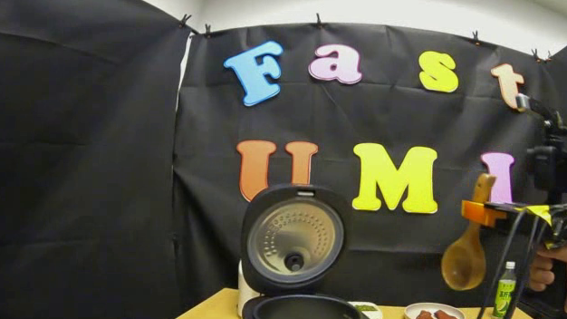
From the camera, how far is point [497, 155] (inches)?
38.5 inches.
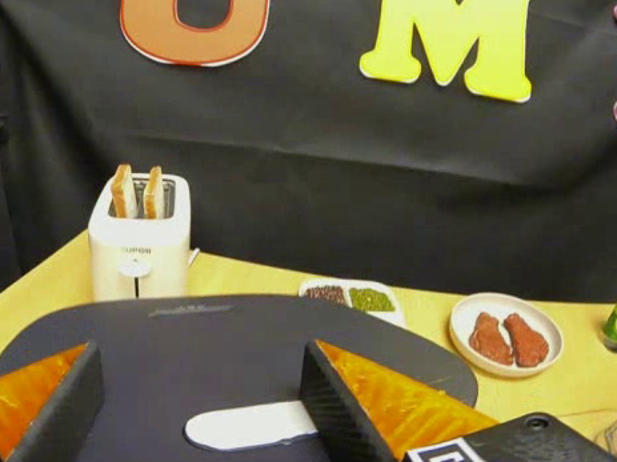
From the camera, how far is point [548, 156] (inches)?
29.8 inches.
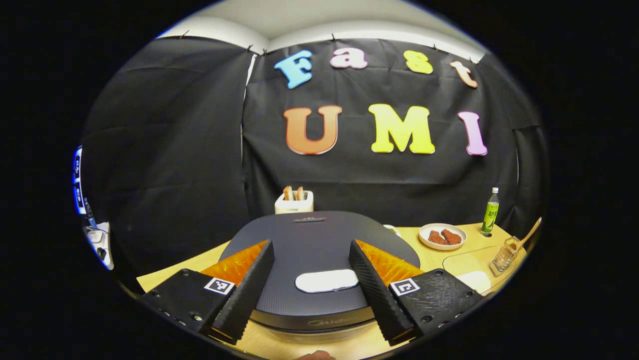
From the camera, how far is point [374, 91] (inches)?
27.7 inches.
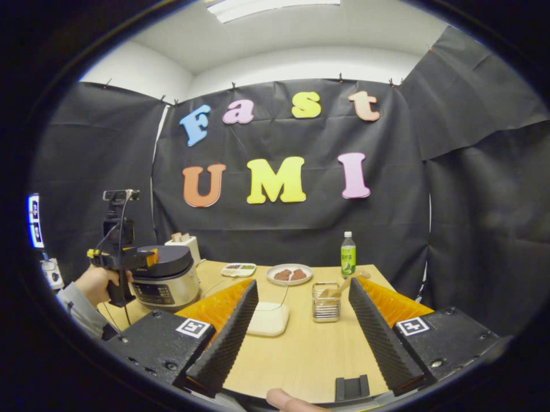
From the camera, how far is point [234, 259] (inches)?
42.5 inches.
